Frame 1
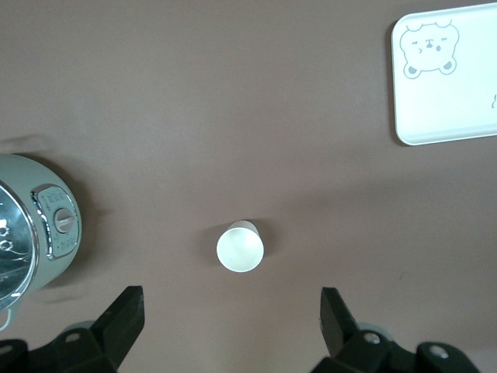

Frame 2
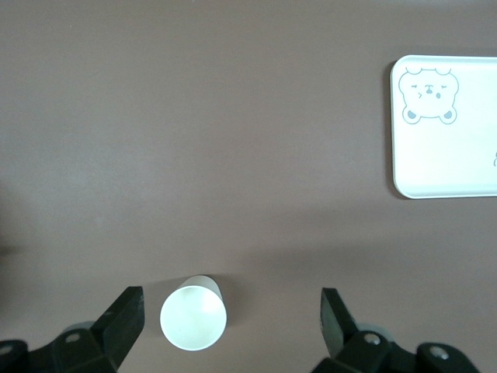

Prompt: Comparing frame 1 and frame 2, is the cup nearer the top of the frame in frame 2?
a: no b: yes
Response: a

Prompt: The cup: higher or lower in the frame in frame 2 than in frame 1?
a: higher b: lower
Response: b

